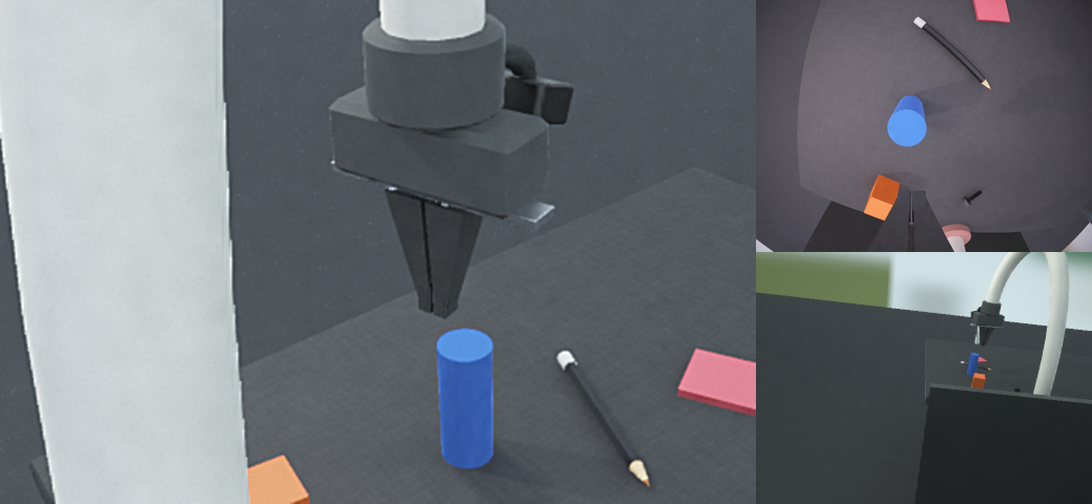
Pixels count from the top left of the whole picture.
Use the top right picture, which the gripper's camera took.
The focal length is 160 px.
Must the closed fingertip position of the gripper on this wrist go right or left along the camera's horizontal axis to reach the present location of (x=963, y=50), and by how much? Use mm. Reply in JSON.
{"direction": "right", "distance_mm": 63}

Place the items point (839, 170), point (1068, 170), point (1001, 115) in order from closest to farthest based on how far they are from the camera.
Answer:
point (1001, 115) < point (839, 170) < point (1068, 170)

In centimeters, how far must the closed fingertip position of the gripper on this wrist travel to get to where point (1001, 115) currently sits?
19.1

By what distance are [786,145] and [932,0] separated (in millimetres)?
1293

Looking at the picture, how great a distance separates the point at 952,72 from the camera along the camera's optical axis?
0.684 feet

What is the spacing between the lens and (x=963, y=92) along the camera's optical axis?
0.218m

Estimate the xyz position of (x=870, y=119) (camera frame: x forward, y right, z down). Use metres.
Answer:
(0.224, -0.078, -0.010)

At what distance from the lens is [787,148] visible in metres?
0.891

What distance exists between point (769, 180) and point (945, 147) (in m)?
1.785

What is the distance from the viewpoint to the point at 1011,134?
242mm

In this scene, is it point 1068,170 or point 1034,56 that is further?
point 1068,170

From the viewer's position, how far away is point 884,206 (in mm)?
209

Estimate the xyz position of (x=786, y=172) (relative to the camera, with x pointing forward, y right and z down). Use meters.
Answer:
(0.961, -1.137, 0.395)

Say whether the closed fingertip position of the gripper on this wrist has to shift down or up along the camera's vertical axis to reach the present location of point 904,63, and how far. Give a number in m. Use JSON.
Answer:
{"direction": "up", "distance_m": 0.133}

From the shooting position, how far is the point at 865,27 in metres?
0.181

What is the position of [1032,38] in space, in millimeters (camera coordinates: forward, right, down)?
(192, 178, -138)

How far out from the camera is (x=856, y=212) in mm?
546

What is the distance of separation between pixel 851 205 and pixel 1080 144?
21.54 inches

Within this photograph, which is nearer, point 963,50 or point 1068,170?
point 963,50

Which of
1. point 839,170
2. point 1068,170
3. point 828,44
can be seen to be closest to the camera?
point 828,44

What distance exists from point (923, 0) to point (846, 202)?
1.244 feet

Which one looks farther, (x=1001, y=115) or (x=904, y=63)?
(x=1001, y=115)

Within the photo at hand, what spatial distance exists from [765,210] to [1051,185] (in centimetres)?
275.1

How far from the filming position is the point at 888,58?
198mm

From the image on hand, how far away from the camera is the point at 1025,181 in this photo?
279 mm

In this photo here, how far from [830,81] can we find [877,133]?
10.6cm

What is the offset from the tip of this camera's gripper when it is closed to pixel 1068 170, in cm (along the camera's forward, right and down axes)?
(17.9, 37.9, 6.0)
